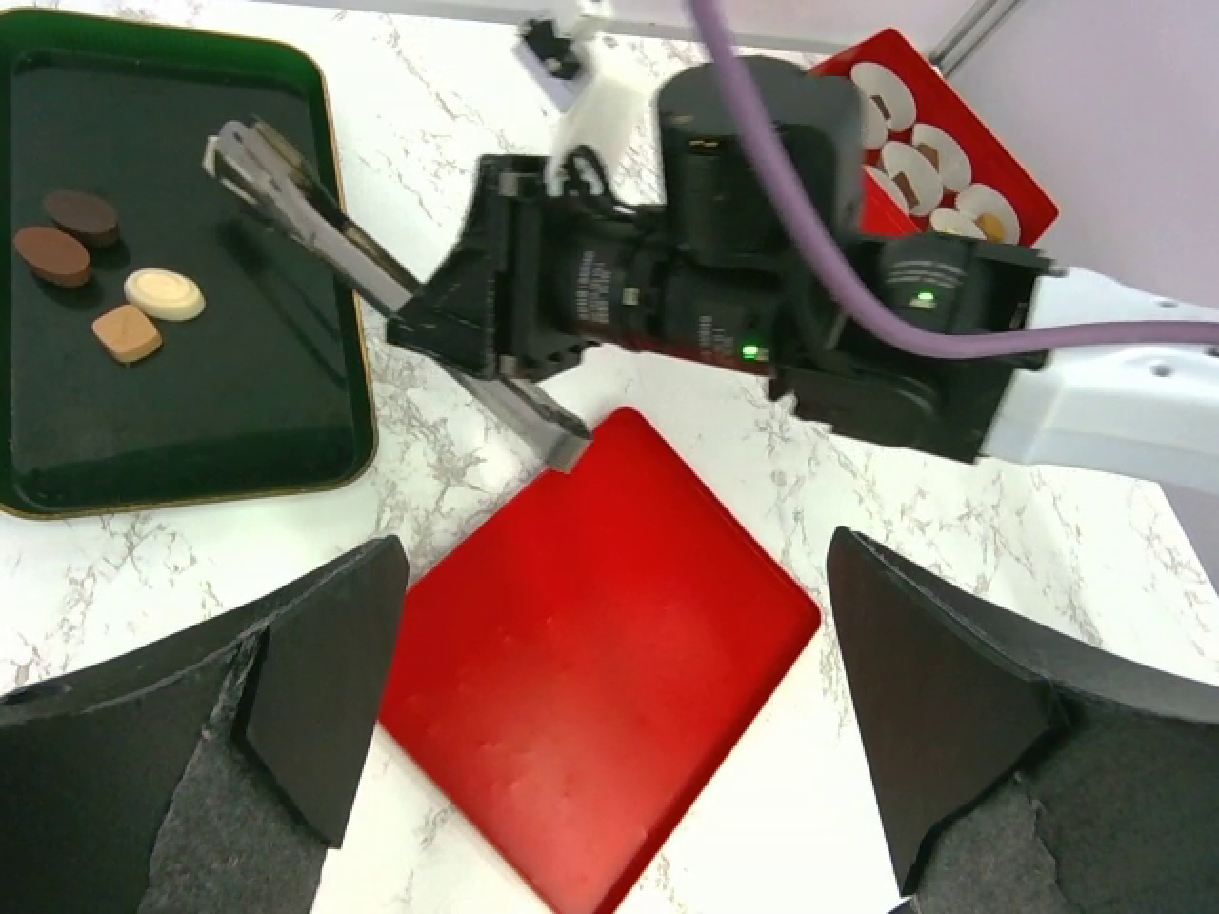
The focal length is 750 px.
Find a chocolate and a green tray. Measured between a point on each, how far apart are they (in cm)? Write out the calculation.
Chocolate: pixel (58, 258), depth ≈ 38.8 cm
Green tray: pixel (252, 404), depth ≈ 41.9 cm
Difference in the image plane ≈ 11.6 cm
Depth difference = 41.9 - 38.8 = 3.1 cm
Distance = √(difference in the image plane² + depth difference²) = √(11.6² + 3.1²) = 12.0 cm
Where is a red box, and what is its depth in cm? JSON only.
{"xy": [941, 109], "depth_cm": 72.4}
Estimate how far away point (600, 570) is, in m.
0.461
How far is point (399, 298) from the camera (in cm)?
40.2
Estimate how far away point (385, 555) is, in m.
0.136
